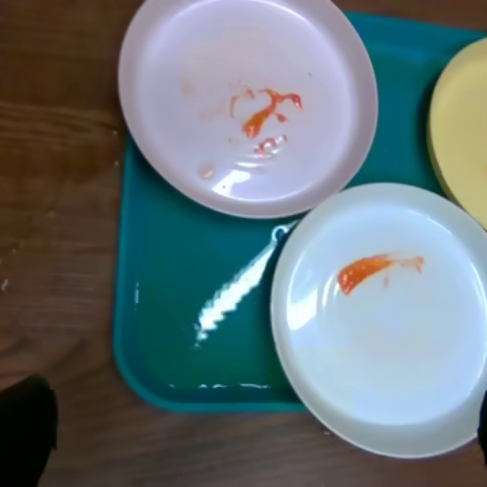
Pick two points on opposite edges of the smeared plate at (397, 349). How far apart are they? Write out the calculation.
True size ~ 18.2 cm
Opposite edges: (319, 419), (470, 218)
Size in the image = sqrt((470 - 319)**2 + (419 - 218)**2) = 251 px
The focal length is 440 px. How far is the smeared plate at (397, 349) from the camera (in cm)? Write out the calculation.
Depth = focal length * true size / size in the image = 440 * 18.2 / 251 = 31.9 cm
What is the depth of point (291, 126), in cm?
32.4
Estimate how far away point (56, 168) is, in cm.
30.0
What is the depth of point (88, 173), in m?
0.304
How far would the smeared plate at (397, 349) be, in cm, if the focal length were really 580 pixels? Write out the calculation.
Depth = focal length * true size / size in the image = 580 * 18.2 / 251 = 42.1 cm
